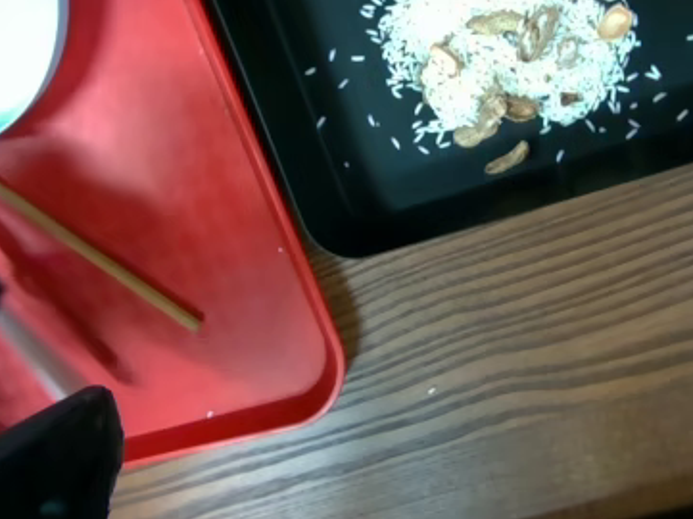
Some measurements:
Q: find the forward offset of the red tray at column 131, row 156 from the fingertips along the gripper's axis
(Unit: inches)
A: 10.2 in.
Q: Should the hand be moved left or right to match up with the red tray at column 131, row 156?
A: Looks like left.
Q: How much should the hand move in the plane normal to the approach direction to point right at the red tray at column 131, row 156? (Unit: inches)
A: Shift 6.5 in to the left and 2.3 in down.
